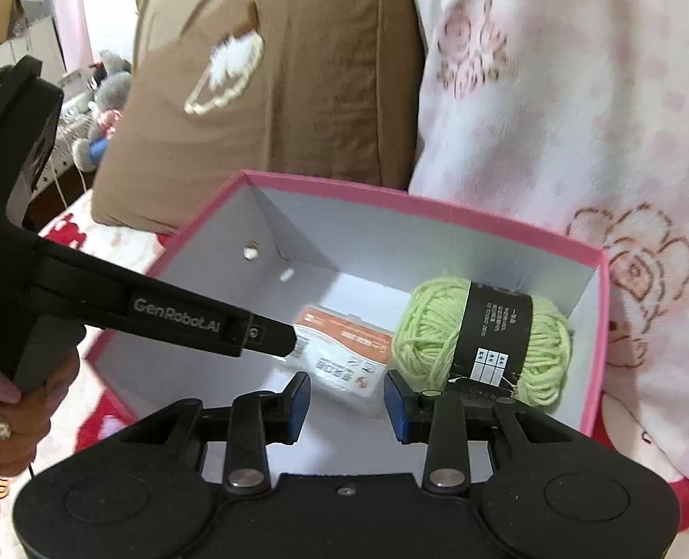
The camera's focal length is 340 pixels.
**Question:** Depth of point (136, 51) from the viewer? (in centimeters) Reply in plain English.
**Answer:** Along the camera's viewing axis, point (136, 51) is 61.1 cm out.

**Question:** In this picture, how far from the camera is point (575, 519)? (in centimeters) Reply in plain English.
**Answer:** Along the camera's viewing axis, point (575, 519) is 3.6 cm out.

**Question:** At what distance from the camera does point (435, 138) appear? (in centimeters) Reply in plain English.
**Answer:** From where the picture was taken, point (435, 138) is about 23.8 cm away.

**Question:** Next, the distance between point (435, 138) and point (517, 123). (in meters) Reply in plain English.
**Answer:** Taking depth into account, point (435, 138) and point (517, 123) are 0.071 m apart.

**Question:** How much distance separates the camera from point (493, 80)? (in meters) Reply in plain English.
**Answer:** Point (493, 80) sits 0.172 m from the camera.

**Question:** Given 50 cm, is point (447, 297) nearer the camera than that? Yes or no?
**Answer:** Yes.

